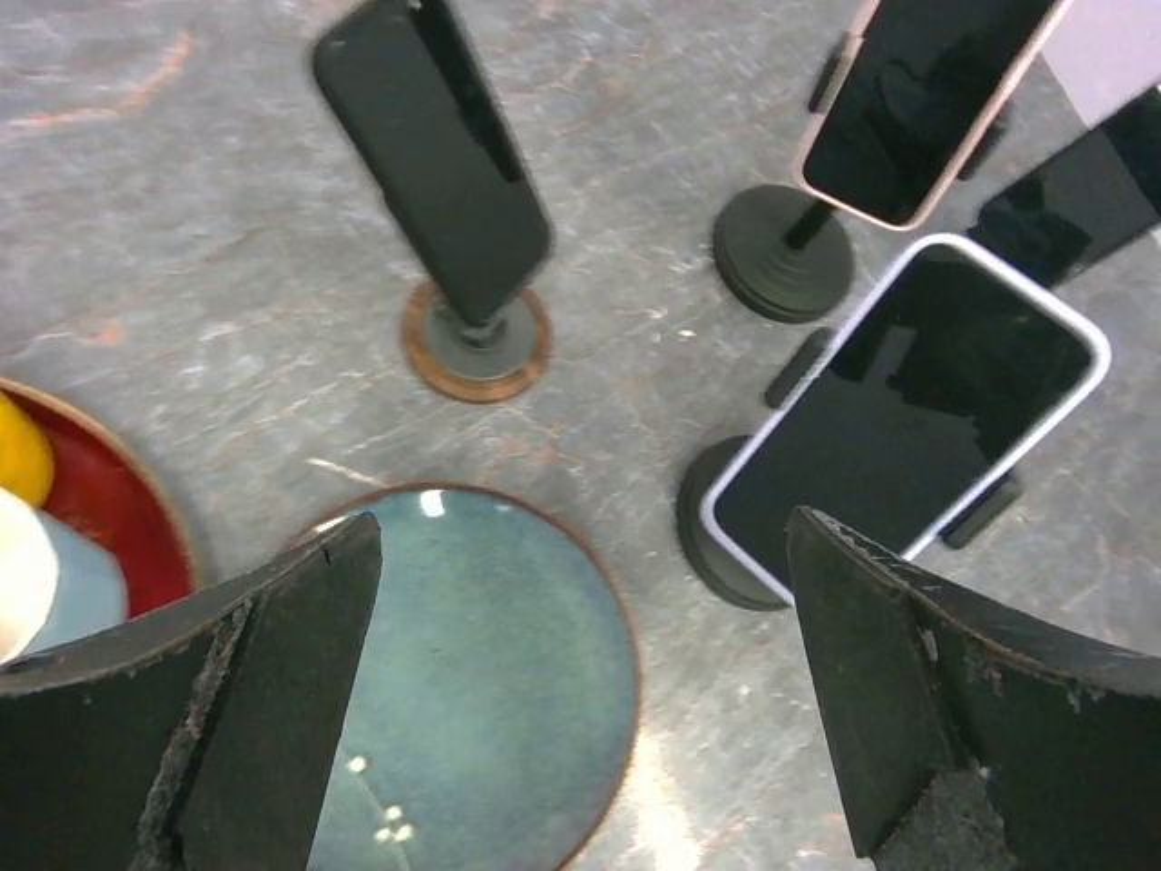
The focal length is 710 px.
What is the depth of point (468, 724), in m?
0.37
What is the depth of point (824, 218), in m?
0.48
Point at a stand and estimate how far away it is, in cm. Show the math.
Location: (485, 363)
Edge pixels: (403, 339), (550, 350)
Span in pixels = sqrt((550 - 403)**2 + (350 - 339)**2) = 147 px
Physical span ~ 9.0 cm
Distance from the camera = focal length * physical span / span in pixels = 710 * 9.0 / 147 = 43.5 cm
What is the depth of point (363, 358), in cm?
42.8
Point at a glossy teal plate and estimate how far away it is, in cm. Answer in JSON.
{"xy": [490, 730], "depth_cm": 37.2}
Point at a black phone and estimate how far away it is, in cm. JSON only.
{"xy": [405, 89], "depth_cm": 29.7}
